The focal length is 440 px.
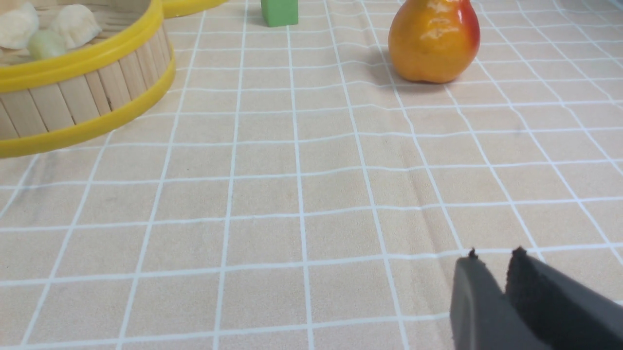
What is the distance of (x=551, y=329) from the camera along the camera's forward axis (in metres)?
0.084

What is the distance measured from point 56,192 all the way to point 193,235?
108mm

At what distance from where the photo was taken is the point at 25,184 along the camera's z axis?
31.0 cm

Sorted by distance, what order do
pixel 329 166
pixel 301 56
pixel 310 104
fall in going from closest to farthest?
1. pixel 329 166
2. pixel 310 104
3. pixel 301 56

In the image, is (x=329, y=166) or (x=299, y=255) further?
(x=329, y=166)

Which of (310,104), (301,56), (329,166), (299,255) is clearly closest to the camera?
(299,255)

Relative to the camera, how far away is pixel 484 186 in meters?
0.316

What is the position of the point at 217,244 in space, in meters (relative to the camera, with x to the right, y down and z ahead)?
(-0.064, 0.038, 0.274)

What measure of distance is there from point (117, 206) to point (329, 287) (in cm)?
15.4

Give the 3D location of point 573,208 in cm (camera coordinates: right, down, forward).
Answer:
(17.1, 1.7, 30.2)

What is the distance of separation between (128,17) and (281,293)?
1.127 feet

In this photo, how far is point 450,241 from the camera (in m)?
0.278

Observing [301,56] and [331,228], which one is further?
[301,56]

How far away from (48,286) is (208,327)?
9.8 centimetres

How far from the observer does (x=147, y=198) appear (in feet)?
0.991

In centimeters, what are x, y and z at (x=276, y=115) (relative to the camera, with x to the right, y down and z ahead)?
(-3.8, -5.8, 37.7)

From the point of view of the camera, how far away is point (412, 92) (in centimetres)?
40.7

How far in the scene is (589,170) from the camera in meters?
0.330

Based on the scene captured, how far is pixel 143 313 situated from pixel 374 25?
0.404 metres

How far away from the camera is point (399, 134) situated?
359 millimetres

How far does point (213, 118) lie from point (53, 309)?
0.189m

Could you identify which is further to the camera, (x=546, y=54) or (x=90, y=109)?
(x=546, y=54)

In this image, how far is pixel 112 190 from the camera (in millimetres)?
307
